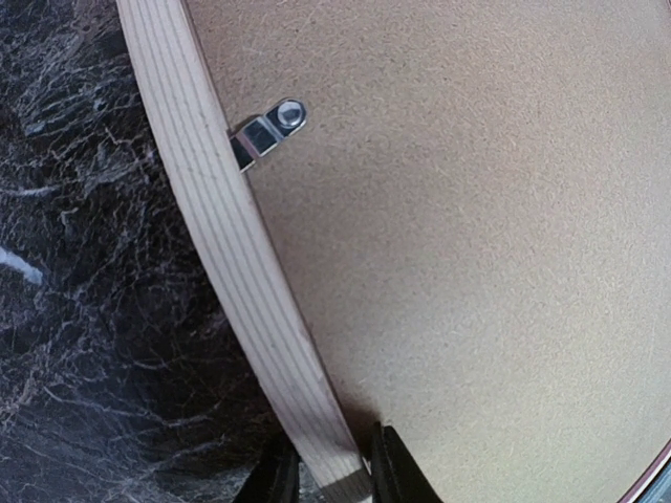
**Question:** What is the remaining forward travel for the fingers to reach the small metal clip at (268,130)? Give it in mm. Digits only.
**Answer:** 29

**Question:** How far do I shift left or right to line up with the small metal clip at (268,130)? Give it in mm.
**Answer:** left by 17

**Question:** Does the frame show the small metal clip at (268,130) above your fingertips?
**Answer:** yes

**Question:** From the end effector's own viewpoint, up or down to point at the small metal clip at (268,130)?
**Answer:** up

